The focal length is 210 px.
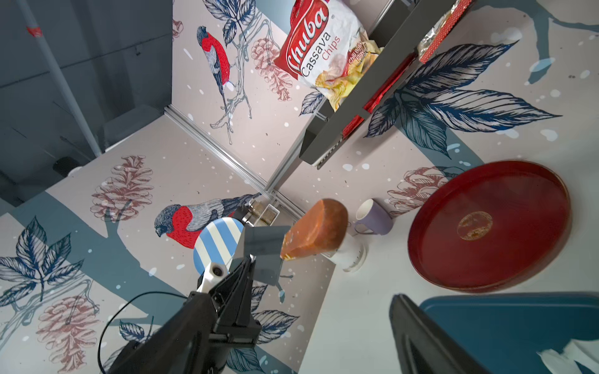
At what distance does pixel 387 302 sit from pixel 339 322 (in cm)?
17.8

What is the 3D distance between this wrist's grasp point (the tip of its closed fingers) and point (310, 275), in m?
0.842

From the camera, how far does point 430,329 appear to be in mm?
73

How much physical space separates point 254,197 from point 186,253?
32.0 cm

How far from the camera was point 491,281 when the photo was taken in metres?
0.363

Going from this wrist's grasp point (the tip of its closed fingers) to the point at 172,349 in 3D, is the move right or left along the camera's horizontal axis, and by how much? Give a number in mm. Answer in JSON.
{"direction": "left", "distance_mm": 43}

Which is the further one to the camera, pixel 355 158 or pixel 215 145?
pixel 215 145

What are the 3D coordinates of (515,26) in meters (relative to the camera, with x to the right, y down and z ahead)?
(0.381, -0.262, 0.371)

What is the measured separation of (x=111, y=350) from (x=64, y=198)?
0.440m

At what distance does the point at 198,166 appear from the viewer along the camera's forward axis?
33.89 inches

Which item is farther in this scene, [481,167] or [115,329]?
[115,329]

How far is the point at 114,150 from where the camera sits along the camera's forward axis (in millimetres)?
756

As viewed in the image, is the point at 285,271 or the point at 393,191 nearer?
the point at 393,191

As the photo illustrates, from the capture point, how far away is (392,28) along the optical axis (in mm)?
389

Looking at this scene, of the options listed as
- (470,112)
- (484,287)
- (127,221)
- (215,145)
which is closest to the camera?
(484,287)

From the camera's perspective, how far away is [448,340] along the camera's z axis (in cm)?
6.9

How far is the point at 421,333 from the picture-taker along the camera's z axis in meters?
0.073

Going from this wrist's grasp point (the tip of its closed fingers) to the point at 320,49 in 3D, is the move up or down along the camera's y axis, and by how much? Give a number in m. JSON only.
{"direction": "up", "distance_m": 0.295}

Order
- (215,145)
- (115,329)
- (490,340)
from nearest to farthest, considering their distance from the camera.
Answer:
(490,340) → (115,329) → (215,145)

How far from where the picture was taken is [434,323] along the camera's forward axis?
0.251ft

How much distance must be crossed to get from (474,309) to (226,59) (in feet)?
2.703

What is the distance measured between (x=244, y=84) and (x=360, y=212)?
0.564m

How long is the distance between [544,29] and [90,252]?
1.154 metres

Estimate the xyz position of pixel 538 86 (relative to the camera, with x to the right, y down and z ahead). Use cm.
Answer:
(45.6, -17.5, 40.0)

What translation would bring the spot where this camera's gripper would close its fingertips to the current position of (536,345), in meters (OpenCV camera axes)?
(0.306, 0.145, 0.177)

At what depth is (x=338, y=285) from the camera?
2.497 ft

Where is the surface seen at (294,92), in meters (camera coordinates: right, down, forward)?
(-0.017, -0.260, 0.631)
